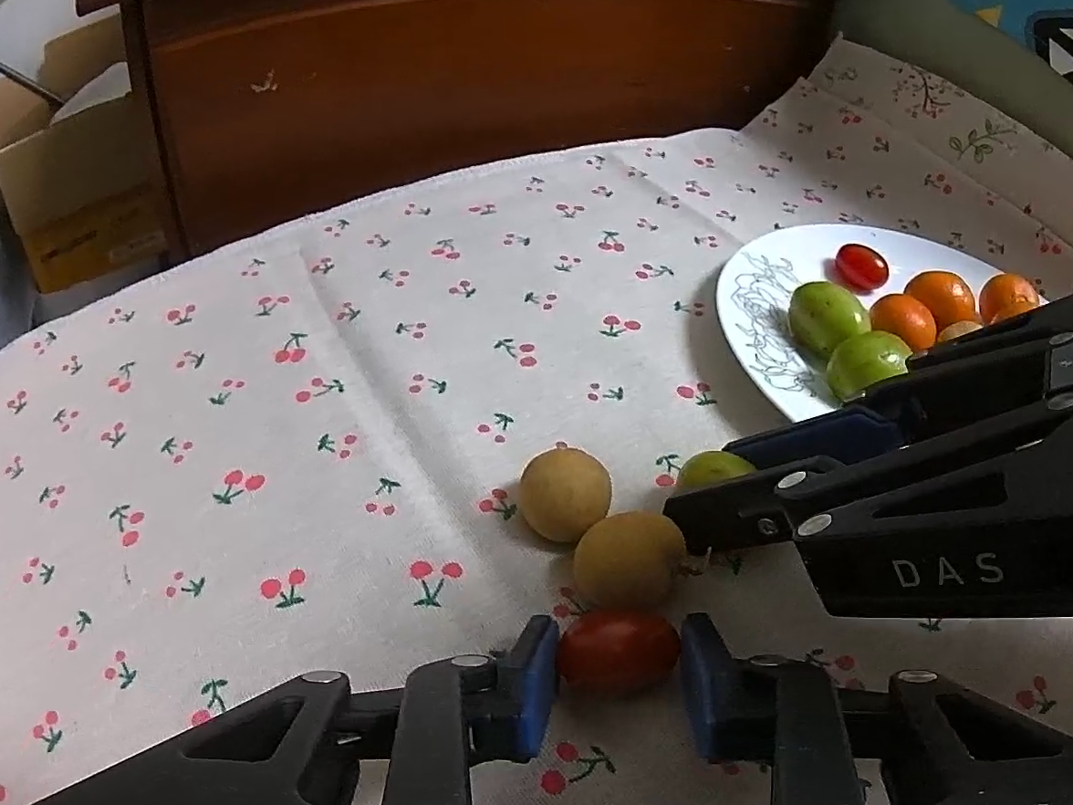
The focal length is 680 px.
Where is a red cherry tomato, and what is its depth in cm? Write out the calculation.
Position in the image: (620, 648)
Opposite edges: (618, 611), (618, 697)
Apparent size = 697 - 611 = 86 px
Physical size ≈ 2.1 cm
Depth = focal length · physical size / apparent size = 680 · 2.1 / 86 = 16.6 cm
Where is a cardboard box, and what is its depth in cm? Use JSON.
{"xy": [68, 194], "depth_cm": 33.5}
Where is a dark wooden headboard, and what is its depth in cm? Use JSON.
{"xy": [479, 48], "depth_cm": 32.4}
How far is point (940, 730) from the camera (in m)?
0.075
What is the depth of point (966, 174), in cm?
35.5
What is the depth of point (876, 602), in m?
0.117
